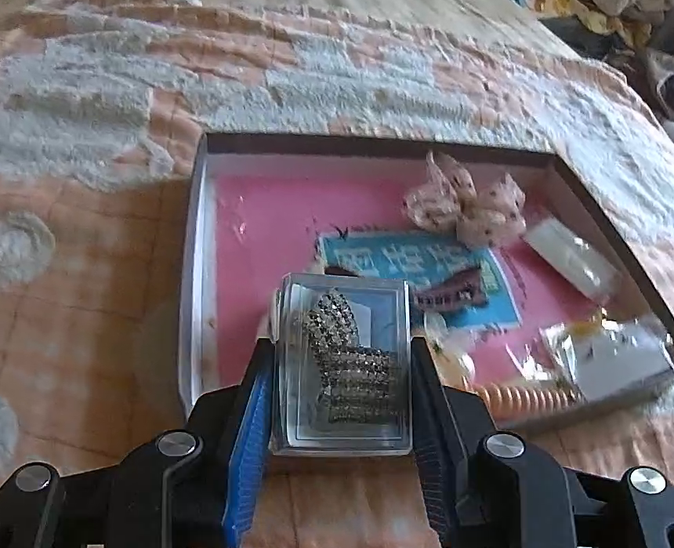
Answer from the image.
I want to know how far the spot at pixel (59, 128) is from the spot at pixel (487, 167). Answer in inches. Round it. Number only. 14
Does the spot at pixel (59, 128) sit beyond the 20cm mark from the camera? Yes.
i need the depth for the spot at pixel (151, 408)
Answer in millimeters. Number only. 218
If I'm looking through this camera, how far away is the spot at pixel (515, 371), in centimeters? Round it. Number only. 27
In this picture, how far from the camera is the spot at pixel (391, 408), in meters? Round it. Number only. 0.11
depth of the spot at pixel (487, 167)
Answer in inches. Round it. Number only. 15
